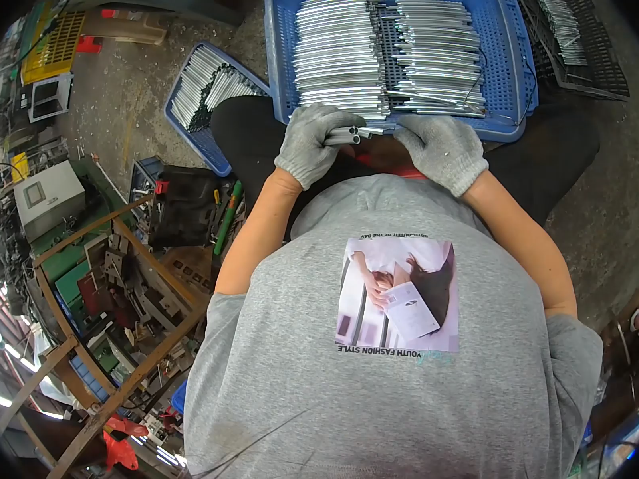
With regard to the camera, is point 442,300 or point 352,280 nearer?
point 442,300

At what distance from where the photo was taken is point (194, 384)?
0.194 m

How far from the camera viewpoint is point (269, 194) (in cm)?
32.4

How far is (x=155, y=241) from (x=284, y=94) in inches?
42.37

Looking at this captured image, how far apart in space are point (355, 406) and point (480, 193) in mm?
238

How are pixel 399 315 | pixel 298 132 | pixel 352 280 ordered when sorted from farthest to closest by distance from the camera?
1. pixel 298 132
2. pixel 352 280
3. pixel 399 315

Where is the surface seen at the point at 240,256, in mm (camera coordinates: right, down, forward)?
(-108, 23, 322)

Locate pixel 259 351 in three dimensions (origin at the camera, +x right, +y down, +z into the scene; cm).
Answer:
(-5.0, 9.2, 18.4)

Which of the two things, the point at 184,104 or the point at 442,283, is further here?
the point at 184,104

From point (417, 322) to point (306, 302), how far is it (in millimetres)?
89

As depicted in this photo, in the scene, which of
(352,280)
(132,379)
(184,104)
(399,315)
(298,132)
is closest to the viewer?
(399,315)

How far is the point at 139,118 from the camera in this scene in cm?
97.1

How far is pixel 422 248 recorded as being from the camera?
0.640 feet

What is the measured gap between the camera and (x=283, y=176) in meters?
0.317

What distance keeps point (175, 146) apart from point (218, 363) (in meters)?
1.111

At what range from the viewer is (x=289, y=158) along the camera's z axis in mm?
299

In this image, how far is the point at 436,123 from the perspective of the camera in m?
0.224

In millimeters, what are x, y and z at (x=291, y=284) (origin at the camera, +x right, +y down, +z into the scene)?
(-24, 38, 208)

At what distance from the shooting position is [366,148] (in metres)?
0.743

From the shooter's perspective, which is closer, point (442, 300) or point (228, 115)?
point (442, 300)

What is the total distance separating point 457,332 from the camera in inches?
5.83

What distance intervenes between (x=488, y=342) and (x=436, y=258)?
0.081m

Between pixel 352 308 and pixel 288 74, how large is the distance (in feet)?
1.340
